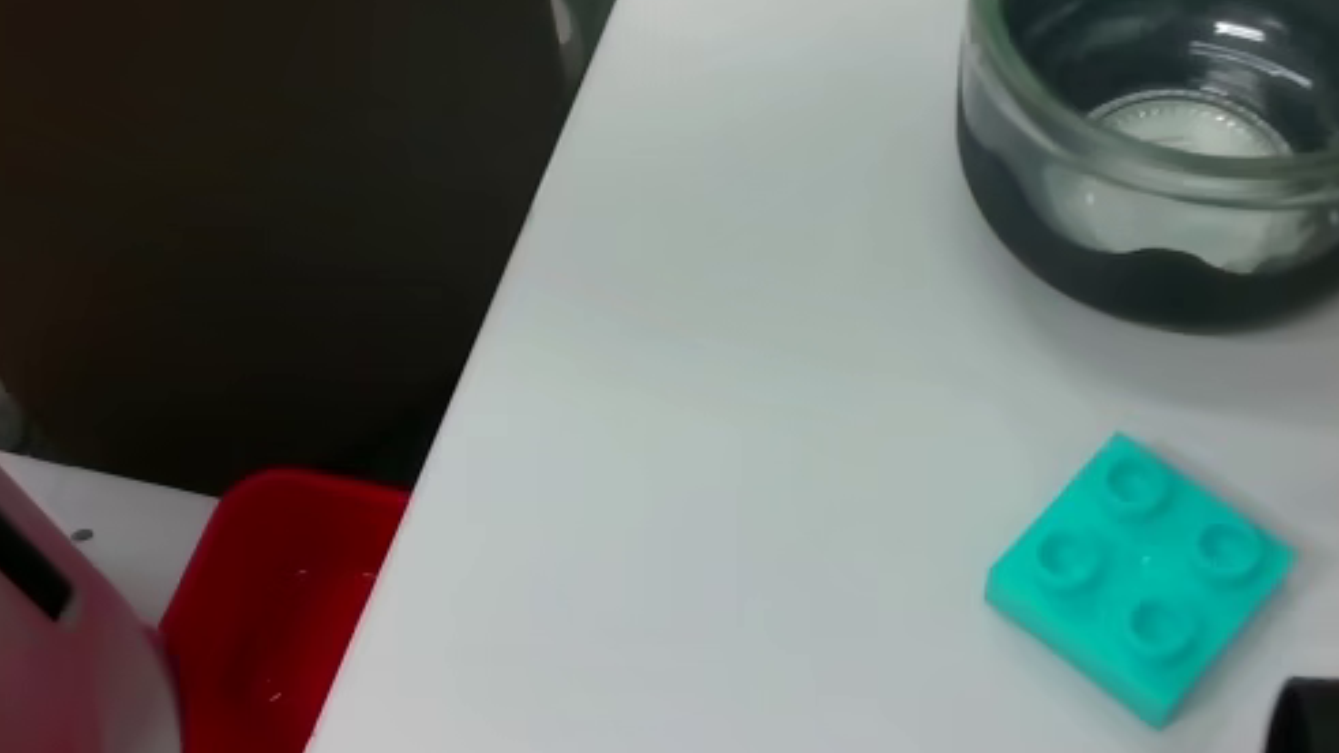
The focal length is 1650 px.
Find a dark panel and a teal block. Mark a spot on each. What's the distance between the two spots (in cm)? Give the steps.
Dark panel: pixel (216, 96), depth ≈ 83.2 cm
Teal block: pixel (1141, 571), depth ≈ 23.3 cm
Gap across the image ≈ 35.8 cm
Depth gap = 83.2 - 23.3 = 59.9 cm
Total distance = sqrt(gap across the image^2 + depth gap^2) = sqrt(35.8^2 + 59.9^2) = 69.8 cm
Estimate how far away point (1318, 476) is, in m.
0.246
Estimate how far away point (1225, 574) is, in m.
0.231
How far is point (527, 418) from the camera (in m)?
0.263
